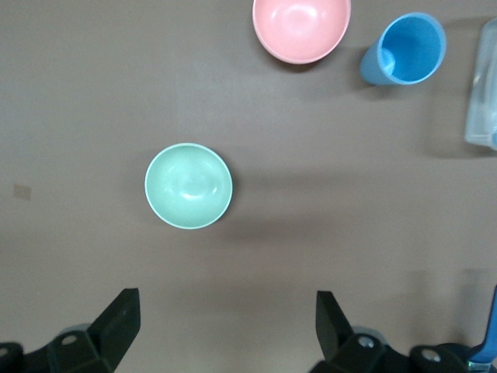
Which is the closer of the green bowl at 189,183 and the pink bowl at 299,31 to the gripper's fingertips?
the green bowl
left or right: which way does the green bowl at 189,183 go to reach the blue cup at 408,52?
right
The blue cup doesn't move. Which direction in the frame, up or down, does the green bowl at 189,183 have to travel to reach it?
up
